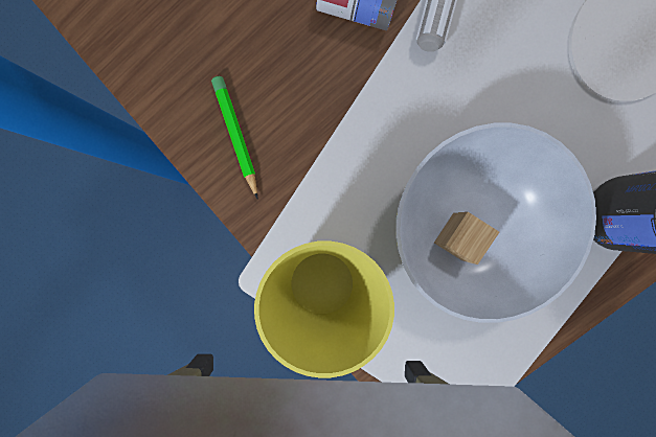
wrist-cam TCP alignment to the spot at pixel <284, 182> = 2.5 centimeters left, 9.5 centimeters up
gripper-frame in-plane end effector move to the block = 12.7 centimeters right, 4.7 centimeters up
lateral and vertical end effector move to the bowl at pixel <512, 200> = 17.8 centimeters right, 7.9 centimeters up
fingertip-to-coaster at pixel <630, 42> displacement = 26.9 centimeters right, 21.0 centimeters up, 17.9 centimeters forward
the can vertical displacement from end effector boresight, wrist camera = 6.8 centimeters up
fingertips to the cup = 17.6 centimeters
